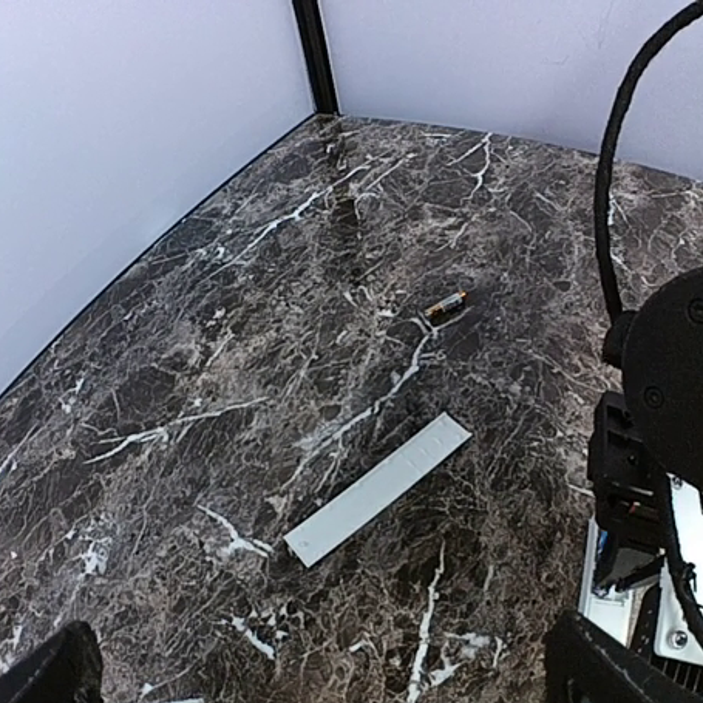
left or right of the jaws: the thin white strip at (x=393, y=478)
right

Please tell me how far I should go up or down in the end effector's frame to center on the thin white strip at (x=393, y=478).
down by 12.7cm

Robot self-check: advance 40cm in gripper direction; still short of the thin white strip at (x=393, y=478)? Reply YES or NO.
NO

